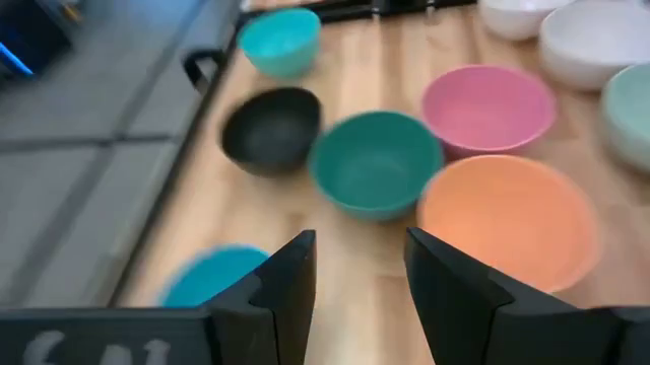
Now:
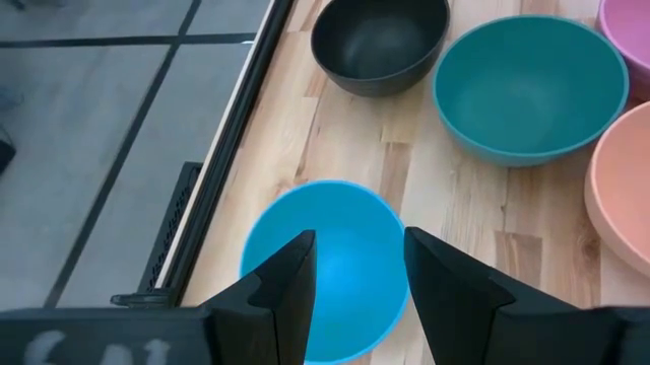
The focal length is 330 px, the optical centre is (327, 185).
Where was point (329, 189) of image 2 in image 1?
[229, 253]
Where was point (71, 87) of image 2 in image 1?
out of view
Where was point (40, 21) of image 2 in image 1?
out of view
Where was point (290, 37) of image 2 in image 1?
[206, 134]
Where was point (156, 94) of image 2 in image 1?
[83, 193]
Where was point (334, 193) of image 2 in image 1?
[234, 256]
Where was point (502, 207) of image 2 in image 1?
[376, 256]
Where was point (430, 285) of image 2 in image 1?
on the gripper
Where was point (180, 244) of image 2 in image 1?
hidden
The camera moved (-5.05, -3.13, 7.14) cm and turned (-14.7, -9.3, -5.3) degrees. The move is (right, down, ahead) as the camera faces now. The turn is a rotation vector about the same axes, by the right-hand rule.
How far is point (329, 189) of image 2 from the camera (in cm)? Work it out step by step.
In image 1: (229, 253)
Lens distortion: small
Corrected for the turn = (229, 253) rotated by (14.7, 9.3, 5.3) degrees = (285, 160)
Shift in x = 285 - 329 = -44 px
Pixels from centre = 285 - 327 = -42 px
Depth = (focal length · move right - pixels from centre · move ahead) / shift = (330 · (-5.05) - (-42) · 7.14) / (-44) = (-1666.5 - (-299.88)) / (-44) = -1366.62 / (-44) = 31.1 cm
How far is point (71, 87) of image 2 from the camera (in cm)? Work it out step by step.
In image 1: out of view, so can't triangulate
Depth by eye ≈ 217.8 cm
